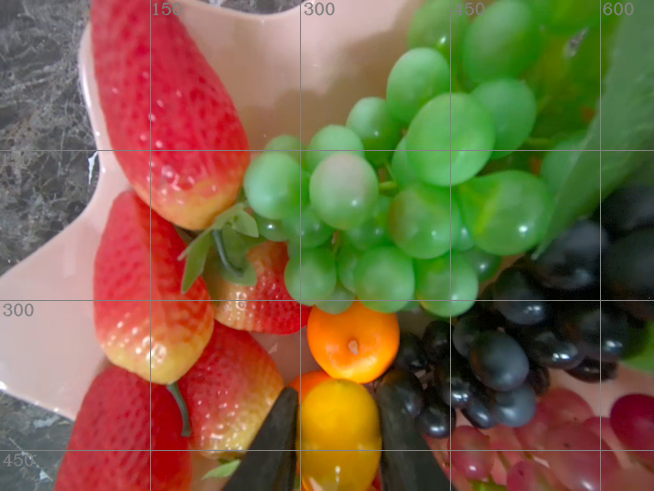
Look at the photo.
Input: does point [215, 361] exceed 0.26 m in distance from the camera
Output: Nope
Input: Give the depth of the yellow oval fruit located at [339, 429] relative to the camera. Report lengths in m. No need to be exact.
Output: The z-distance from the camera to the yellow oval fruit located at [339, 429] is 0.08 m.
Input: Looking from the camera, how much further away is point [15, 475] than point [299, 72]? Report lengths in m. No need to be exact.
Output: The camera's distance to point [15, 475] is greater than its distance to point [299, 72] by 0.07 m.
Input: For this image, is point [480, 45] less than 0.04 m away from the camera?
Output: Nope
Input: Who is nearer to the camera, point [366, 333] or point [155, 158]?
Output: Measured from the camera, the closer of point [366, 333] and point [155, 158] is point [155, 158].
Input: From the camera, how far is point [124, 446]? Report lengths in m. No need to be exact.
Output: The depth at point [124, 446] is 0.09 m.
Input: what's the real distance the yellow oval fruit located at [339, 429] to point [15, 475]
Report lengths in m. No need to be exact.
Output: Straight-line distance, the yellow oval fruit located at [339, 429] to point [15, 475]: 0.23 m.
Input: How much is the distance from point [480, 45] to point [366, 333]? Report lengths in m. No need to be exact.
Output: The Euclidean distance from point [480, 45] to point [366, 333] measures 0.10 m.
